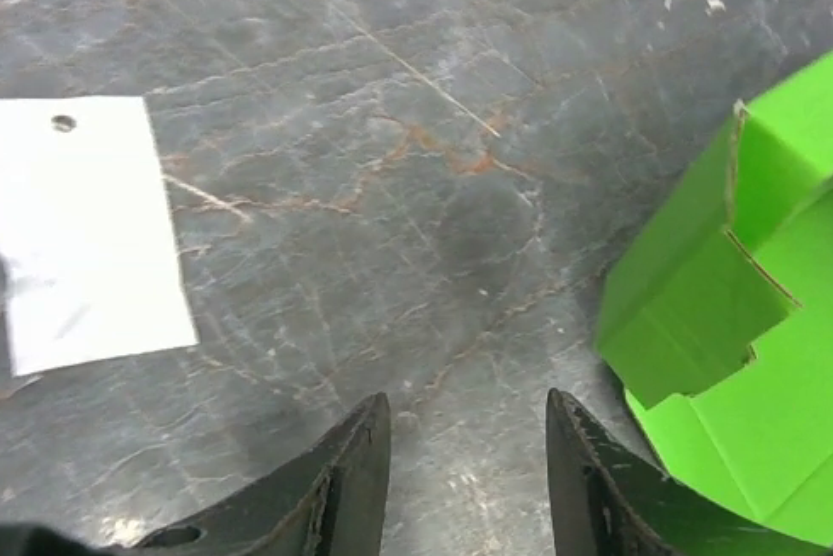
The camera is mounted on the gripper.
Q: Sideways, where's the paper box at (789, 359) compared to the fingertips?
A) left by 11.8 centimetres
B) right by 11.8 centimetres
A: B
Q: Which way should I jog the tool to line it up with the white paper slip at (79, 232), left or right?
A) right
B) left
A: B
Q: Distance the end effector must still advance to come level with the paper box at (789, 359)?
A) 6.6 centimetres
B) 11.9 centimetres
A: A
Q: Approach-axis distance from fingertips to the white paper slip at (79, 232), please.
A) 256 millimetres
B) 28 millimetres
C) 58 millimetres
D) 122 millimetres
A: C
